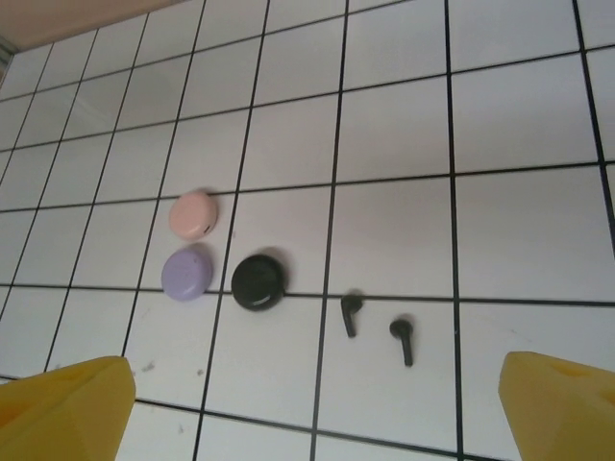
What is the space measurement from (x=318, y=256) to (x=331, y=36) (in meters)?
0.242

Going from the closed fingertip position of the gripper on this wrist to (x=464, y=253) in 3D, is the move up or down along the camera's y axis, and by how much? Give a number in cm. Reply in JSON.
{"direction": "up", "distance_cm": 2.1}

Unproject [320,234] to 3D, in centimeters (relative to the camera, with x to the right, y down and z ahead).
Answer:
(1.1, 0.0, 32.8)

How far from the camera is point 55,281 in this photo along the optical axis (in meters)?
0.429

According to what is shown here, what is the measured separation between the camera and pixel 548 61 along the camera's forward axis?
305 millimetres

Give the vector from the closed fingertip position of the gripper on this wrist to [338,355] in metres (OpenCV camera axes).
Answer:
(0.022, 0.058, 0.196)

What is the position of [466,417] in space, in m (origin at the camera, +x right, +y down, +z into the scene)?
(0.104, 0.120, 0.246)

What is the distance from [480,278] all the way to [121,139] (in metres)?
0.434

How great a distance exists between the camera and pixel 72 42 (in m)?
0.592

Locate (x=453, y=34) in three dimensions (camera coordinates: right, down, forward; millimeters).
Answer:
(134, -184, 346)

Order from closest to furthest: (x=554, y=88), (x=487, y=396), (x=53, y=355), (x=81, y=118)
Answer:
(x=487, y=396), (x=554, y=88), (x=53, y=355), (x=81, y=118)

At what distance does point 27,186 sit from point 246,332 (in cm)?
40.5

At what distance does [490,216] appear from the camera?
0.282m

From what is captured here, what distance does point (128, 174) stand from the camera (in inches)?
17.46

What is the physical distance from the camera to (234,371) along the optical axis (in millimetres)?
315

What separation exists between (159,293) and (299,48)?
0.971 ft

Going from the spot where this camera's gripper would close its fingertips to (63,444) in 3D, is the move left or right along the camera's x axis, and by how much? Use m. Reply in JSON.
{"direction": "left", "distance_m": 0.047}

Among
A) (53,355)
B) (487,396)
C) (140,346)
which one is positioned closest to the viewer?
(487,396)

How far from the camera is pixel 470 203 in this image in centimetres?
29.1

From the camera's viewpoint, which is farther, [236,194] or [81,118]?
[81,118]

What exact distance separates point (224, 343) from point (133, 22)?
0.495 meters

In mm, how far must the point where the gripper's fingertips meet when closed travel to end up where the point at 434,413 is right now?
200

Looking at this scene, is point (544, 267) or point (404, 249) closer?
point (544, 267)

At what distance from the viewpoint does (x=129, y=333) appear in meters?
0.367

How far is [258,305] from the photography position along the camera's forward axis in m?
0.307

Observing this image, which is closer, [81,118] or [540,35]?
[540,35]

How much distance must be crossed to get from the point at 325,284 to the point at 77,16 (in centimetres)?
61.9
